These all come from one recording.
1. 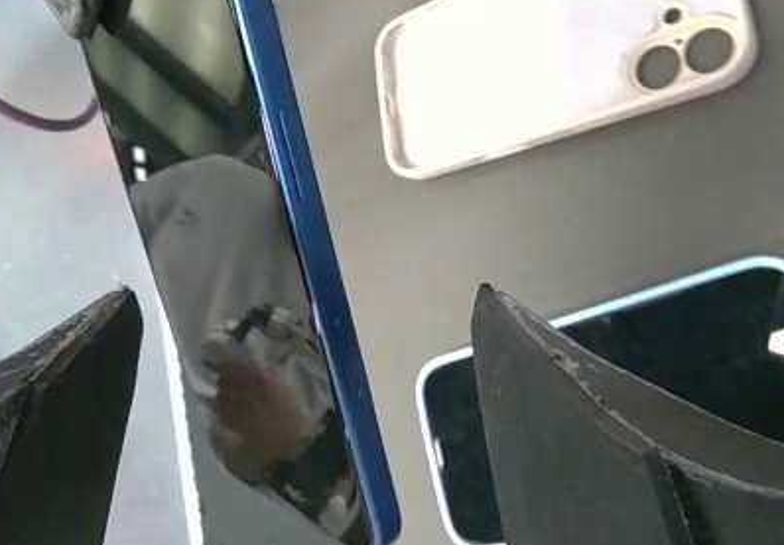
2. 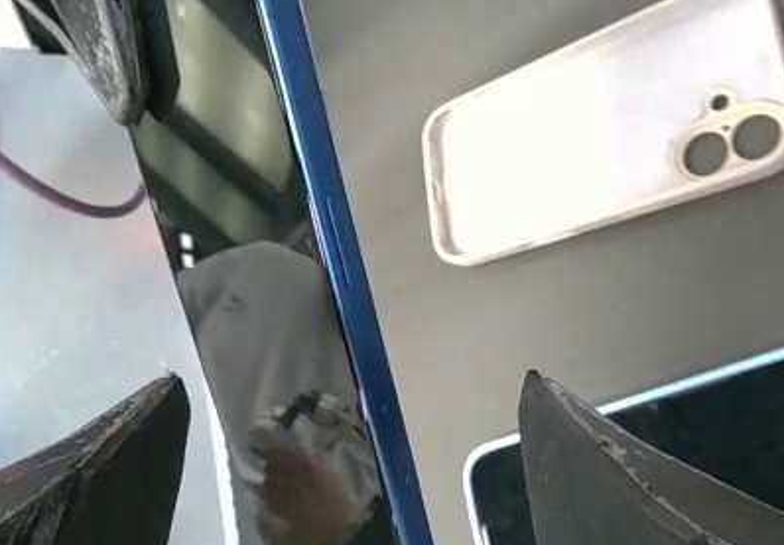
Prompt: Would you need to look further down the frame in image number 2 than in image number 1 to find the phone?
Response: Yes.

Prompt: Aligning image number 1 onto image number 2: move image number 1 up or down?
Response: Down.

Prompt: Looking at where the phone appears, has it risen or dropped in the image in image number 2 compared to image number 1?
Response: Dropped.

